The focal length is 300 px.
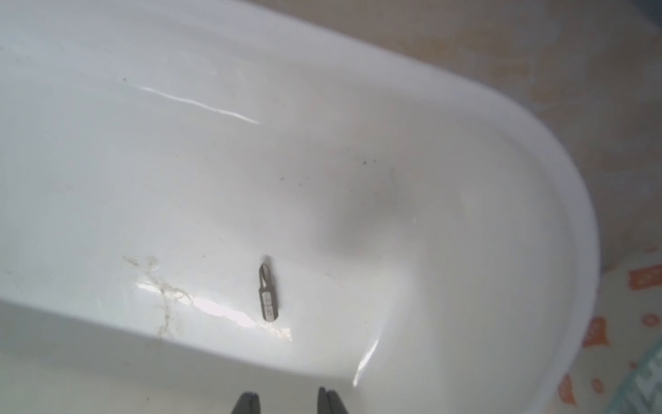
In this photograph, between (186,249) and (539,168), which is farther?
(186,249)

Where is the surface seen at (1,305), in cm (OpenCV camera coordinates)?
(-15.2, 4.2, 11.6)

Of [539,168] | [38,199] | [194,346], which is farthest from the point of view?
[194,346]

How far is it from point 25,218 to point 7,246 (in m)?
0.016

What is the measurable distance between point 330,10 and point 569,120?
10.1 cm

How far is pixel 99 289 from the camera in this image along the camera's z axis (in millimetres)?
121

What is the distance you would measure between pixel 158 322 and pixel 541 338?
142 mm

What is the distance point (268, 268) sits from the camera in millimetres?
129

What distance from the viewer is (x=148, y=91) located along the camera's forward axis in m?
0.104

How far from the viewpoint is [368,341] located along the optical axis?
0.146 metres

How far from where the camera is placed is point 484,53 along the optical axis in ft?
0.402

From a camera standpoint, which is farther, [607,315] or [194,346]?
[194,346]

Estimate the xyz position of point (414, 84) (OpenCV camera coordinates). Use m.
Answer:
(0.015, -0.021, 0.059)

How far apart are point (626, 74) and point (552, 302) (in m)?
0.104

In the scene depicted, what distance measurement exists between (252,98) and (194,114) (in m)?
0.024

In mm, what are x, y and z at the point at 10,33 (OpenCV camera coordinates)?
(-109, -55, 91)

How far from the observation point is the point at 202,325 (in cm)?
13.3

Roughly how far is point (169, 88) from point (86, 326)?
0.110 meters

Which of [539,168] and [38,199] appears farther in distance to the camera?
[38,199]

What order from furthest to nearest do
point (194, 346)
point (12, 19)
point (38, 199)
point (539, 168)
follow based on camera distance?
1. point (194, 346)
2. point (38, 199)
3. point (12, 19)
4. point (539, 168)

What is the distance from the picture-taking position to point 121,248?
0.118 meters

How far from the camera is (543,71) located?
0.418 feet

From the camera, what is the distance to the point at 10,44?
0.093 meters
